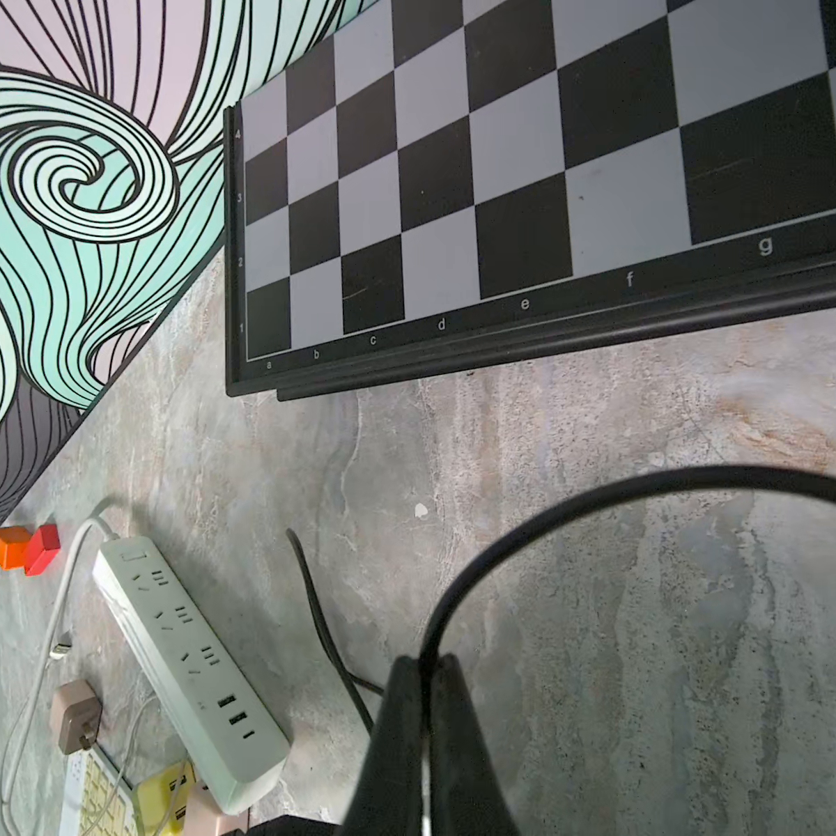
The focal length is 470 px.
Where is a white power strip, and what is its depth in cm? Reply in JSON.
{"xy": [222, 721], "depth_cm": 29.8}
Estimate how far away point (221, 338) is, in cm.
37.4
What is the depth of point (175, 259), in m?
0.43
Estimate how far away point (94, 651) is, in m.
0.46
